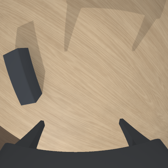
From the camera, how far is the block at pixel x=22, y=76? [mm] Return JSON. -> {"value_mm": 146}
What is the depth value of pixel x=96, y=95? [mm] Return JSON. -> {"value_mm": 212}
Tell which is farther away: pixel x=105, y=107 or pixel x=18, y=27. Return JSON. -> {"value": "pixel x=105, y=107"}
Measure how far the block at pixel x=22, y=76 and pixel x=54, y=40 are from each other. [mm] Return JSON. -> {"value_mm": 84}
